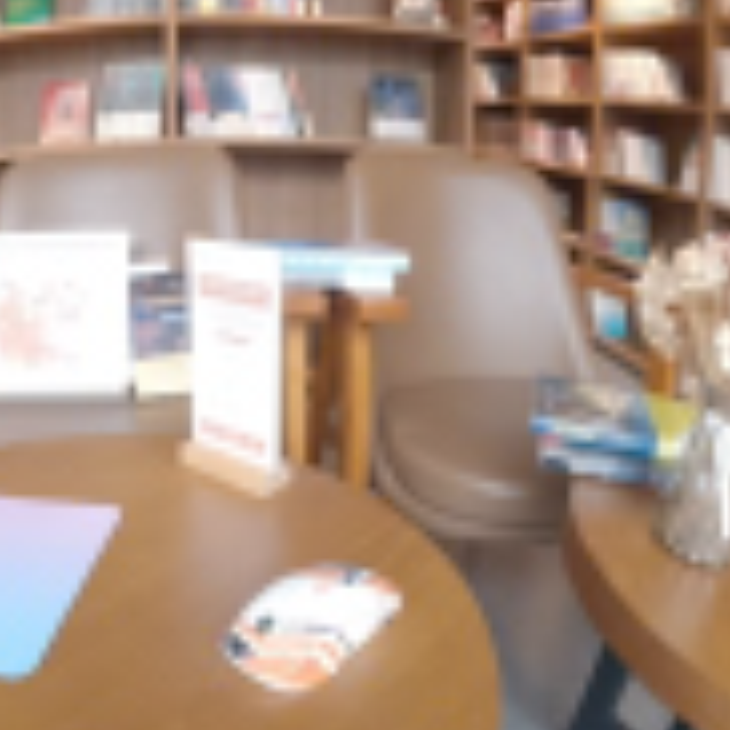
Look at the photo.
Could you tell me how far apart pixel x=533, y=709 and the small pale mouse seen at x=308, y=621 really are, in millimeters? 824 mm
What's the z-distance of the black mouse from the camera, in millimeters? not in the image
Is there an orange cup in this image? nope
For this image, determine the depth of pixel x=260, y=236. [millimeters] 2292 mm
